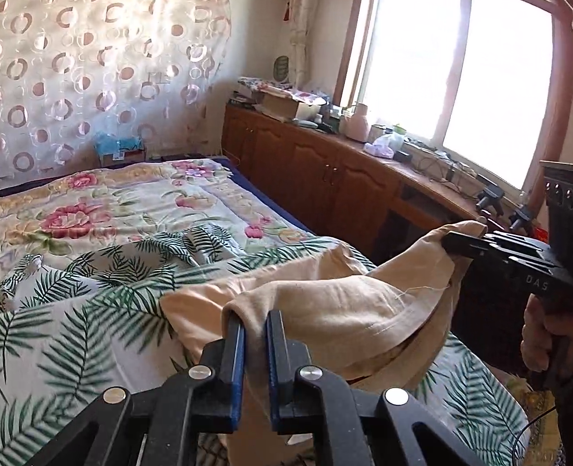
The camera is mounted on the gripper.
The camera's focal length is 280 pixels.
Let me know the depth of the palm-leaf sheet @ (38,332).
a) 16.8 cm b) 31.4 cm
a)
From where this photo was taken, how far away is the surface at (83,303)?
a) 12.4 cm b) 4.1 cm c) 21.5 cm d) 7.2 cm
c)
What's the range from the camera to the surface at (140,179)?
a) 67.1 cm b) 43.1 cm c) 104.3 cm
c)
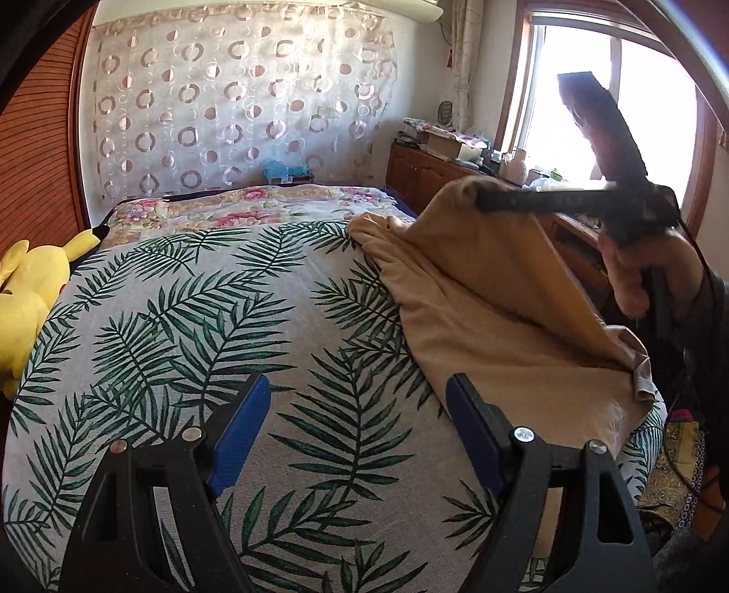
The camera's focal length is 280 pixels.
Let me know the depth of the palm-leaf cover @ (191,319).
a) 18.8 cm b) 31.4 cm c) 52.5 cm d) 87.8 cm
a)
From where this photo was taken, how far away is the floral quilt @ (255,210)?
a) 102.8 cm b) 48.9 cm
a)
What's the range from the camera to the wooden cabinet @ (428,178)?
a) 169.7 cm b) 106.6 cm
a)
